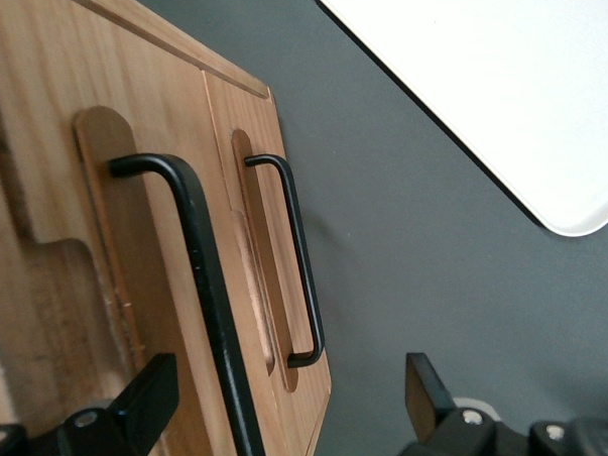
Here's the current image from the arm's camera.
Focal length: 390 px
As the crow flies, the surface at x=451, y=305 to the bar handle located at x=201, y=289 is 0.325 metres.
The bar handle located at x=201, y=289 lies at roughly 0.155 metres from the camera.
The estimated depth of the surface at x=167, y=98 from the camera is 0.210 metres.
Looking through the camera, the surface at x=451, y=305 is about 0.407 metres away.
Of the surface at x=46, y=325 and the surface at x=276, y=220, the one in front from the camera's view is the surface at x=46, y=325.
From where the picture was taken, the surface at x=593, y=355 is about 0.383 metres away.
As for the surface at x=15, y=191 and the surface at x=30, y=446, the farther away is the surface at x=15, y=191.
